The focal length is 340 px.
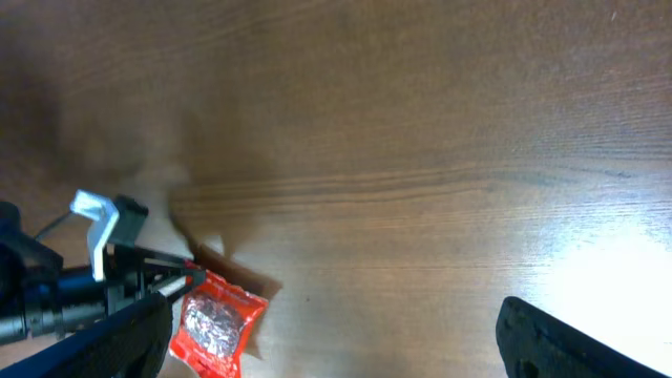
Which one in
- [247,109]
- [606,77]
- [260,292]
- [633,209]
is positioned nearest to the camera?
[606,77]

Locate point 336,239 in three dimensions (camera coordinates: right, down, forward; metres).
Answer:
(0.004, 0.053, 0.349)

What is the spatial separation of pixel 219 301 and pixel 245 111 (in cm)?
22.1

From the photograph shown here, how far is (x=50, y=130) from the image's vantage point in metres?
0.426

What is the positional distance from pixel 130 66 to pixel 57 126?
0.498 feet

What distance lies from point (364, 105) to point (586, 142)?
17.4 centimetres

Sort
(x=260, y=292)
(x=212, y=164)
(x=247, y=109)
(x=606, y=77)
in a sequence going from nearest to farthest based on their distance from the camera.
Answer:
(x=606, y=77) → (x=247, y=109) → (x=212, y=164) → (x=260, y=292)

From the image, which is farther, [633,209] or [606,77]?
[633,209]

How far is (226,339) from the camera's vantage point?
1.306ft

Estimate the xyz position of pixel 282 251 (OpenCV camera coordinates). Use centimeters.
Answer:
(-5.5, 7.0, 37.4)

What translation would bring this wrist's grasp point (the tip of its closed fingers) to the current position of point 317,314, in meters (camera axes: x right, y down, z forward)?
(-0.017, 0.109, 0.292)

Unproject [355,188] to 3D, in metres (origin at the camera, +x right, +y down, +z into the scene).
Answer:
(0.021, 0.001, 0.325)

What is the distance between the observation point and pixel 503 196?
0.941ft

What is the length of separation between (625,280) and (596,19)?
207 millimetres

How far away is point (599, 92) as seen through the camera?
24.4 cm

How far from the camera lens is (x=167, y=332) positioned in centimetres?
9.5

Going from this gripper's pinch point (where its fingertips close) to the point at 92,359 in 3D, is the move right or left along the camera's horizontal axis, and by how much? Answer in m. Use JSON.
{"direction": "left", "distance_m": 0.046}

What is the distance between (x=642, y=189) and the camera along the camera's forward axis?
0.255 metres

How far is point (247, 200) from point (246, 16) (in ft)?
0.589

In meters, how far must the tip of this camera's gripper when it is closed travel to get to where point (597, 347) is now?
0.059

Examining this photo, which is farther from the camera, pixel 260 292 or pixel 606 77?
pixel 260 292

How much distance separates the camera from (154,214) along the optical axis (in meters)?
0.416

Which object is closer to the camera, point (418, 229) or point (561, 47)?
point (561, 47)

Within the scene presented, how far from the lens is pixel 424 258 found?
326 millimetres

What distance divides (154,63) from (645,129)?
0.432 metres

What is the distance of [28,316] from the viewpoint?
0.282 meters

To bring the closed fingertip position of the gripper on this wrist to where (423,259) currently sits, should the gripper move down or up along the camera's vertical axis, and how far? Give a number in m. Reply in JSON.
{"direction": "down", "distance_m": 0.034}
